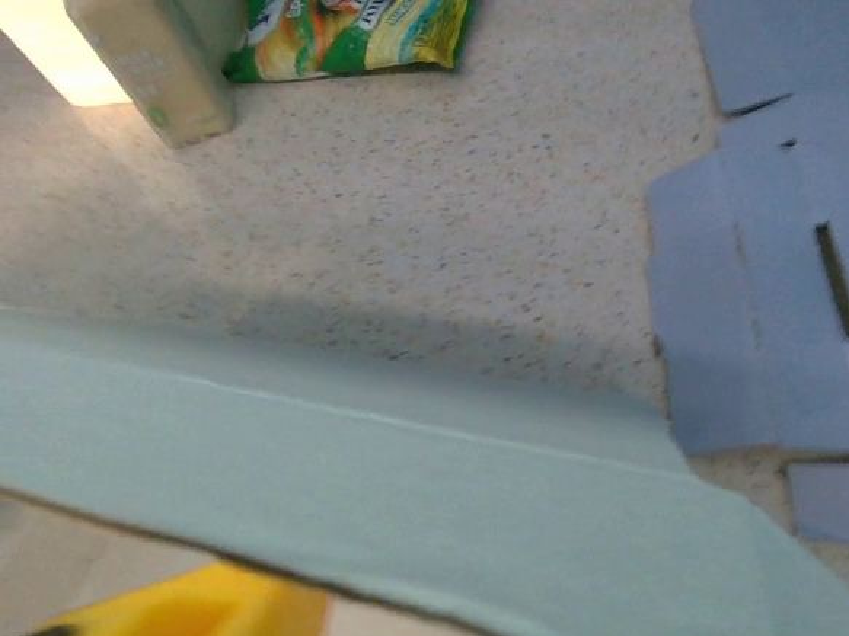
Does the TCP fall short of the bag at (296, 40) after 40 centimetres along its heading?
no
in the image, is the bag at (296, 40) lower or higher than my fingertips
The bag at (296, 40) is higher in the image.
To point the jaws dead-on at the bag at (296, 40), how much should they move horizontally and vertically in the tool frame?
Move 10.3 centimetres to the left and 9.1 centimetres up.
